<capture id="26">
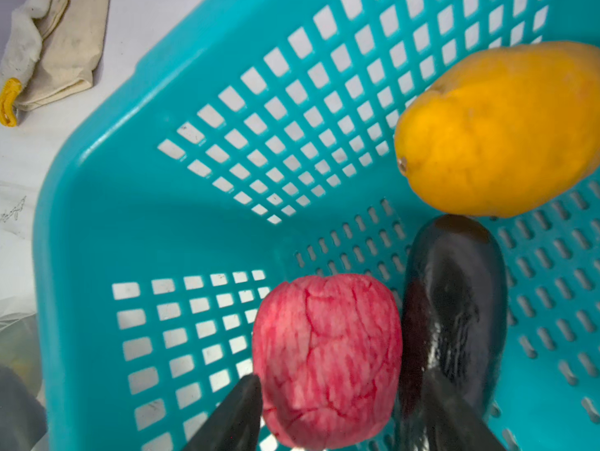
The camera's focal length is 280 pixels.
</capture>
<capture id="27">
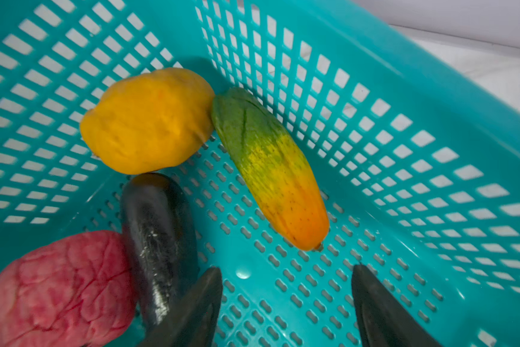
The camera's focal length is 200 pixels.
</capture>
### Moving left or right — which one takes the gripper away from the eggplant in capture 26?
left

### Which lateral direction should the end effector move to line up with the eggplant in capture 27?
left

